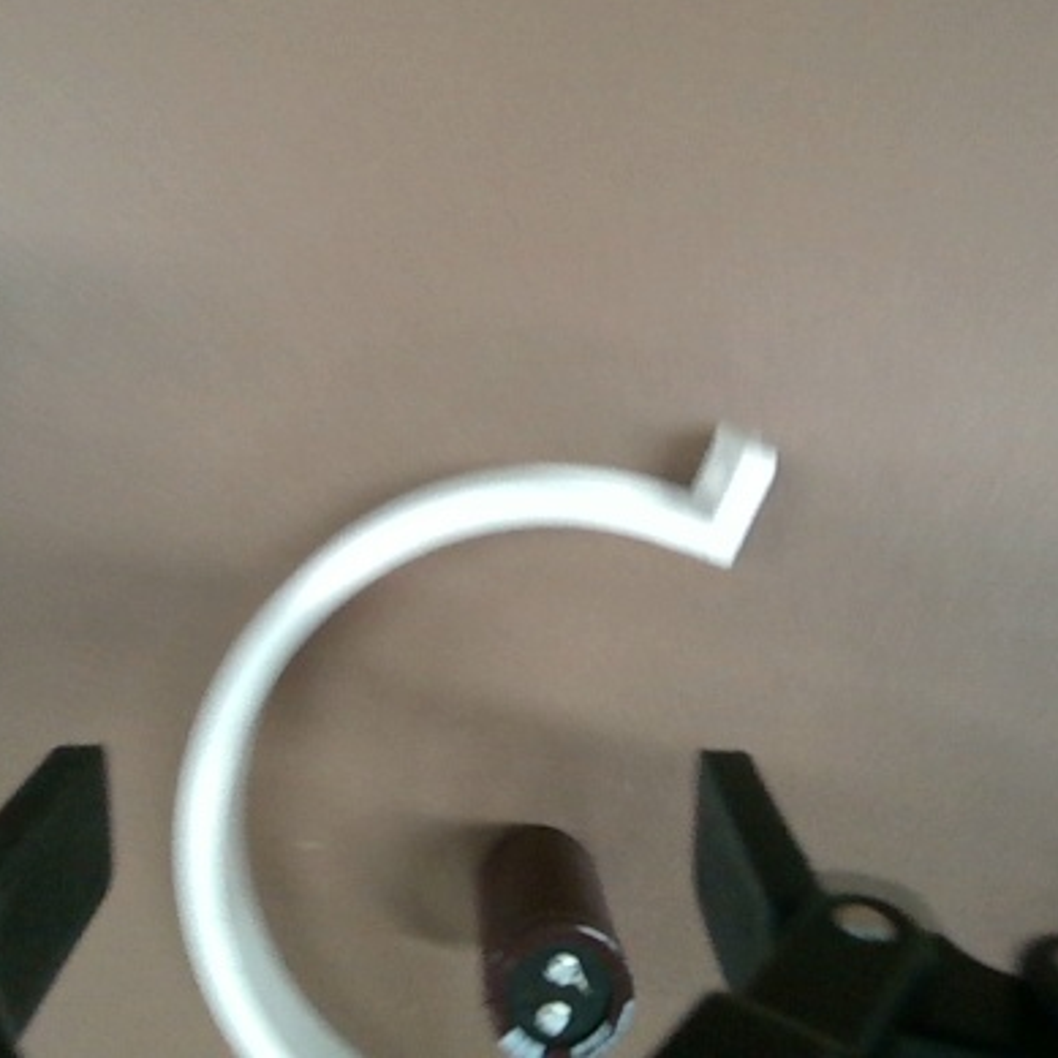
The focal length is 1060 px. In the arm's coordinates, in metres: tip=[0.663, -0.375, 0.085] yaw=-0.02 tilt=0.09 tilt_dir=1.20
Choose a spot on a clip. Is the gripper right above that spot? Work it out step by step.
Clip: at (257, 681)
Spot straight below the gripper: (413, 687)
Offset right in the picture ≈ -0.032 m
Offset up in the picture ≈ 0.007 m
Picture right, in the arm's axes = (cos(yaw), sin(yaw)) = (cos(-0.02), sin(-0.02)) = (1.000, -0.020)
Picture up, in the arm's axes = (-sin(yaw), cos(yaw)) = (0.020, 1.000)
Move = offset right × picture right + offset up × picture up = -0.032 × (1.000, -0.020) + 0.007 × (0.020, 1.000) = (-0.032, 0.008) m
Target = tip + move = (0.663, -0.375) + (-0.032, 0.008) = (0.631, -0.367) m
Distance to move = √((-0.032)² + 0.008²) = 0.033 m
Lined up (within 0.02 m)? 0.033 ≥ 0.02, so no
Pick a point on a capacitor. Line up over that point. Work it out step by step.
Capacitor: at (561, 985)
Spot straight below the gripper: (413, 687)
Offset right in the picture ≈ 0.028 m
Offset up in the picture ≈ -0.045 m
Picture right, in the arm's axes = (cos(yaw), sin(yaw)) = (cos(-0.02), sin(-0.02)) = (1.000, -0.020)
Picture up, in the arm's axes = (-sin(yaw), cos(yaw)) = (0.020, 1.000)
Move = offset right × picture right + offset up × picture up = 0.028 × (1.000, -0.020) + (-0.045) × (0.020, 1.000) = (0.027, -0.046) m
Target = tip + move = (0.663, -0.375) + (0.027, -0.046) = (0.690, -0.421) m
Distance to move = √(0.027² + (-0.046)²) = 0.053 m
Already lined up (within 0.02 m)? 0.053 ≥ 0.02, so no
